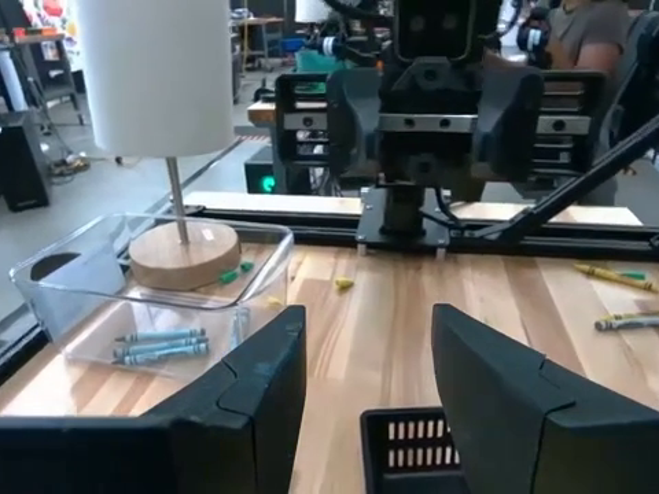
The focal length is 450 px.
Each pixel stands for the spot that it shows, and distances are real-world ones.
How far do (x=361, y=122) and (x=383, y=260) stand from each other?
1.343ft

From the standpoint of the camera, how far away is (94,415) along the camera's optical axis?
15.18 inches

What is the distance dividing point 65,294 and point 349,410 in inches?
10.85

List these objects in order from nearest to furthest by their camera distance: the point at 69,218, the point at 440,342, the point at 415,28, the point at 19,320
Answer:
1. the point at 440,342
2. the point at 415,28
3. the point at 19,320
4. the point at 69,218

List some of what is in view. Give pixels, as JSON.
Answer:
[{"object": "clear tray", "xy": [158, 342]}]

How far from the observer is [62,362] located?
17.59 inches

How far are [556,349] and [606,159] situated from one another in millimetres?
255

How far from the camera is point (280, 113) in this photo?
28.2cm

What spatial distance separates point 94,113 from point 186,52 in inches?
4.88

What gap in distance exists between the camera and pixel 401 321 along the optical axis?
0.487 m

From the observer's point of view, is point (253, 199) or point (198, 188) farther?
point (198, 188)

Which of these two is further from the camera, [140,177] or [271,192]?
[140,177]

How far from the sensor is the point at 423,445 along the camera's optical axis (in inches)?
12.44

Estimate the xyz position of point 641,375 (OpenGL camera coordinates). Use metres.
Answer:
(0.288, -0.119, -0.404)

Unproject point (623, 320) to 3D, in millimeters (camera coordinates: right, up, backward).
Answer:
(313, -78, -466)

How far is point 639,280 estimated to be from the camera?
53.6cm

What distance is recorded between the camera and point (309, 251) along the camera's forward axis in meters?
0.638

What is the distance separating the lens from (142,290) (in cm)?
55.5
